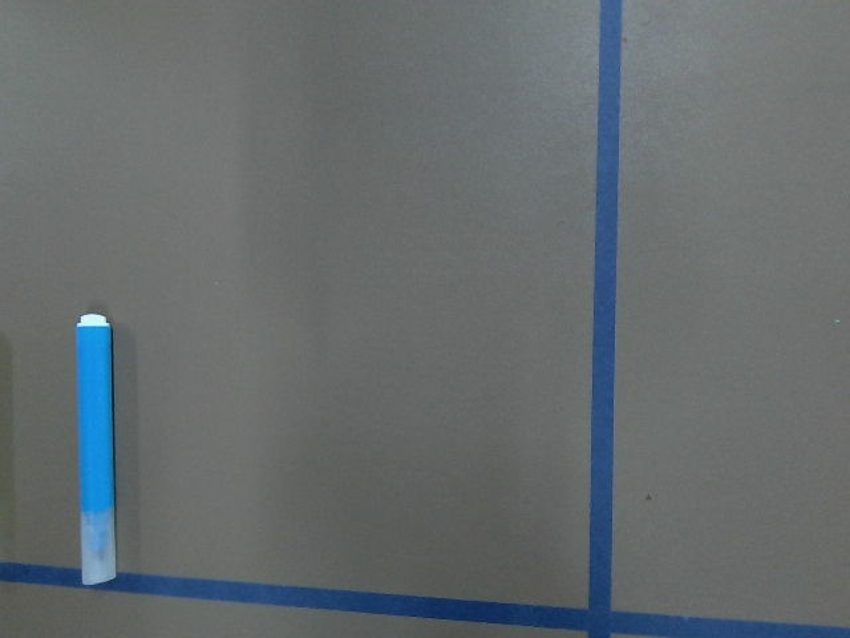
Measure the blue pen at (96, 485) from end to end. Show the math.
True span ≈ 13.4 cm
Opposite edges: (93, 314), (99, 582)
Apparent span = sqrt((99 - 93)^2 + (582 - 314)^2) = 268 px
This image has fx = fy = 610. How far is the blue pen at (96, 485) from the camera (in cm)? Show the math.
Depth = focal length * true span / apparent span = 610 * 13.4 / 268 = 30.5 cm
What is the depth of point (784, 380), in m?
0.274
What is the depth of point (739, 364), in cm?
27.7
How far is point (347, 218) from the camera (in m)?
0.305
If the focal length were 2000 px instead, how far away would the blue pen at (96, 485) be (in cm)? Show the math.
Depth = focal length * true span / apparent span = 2000 * 13.4 / 268 = 100.0 cm
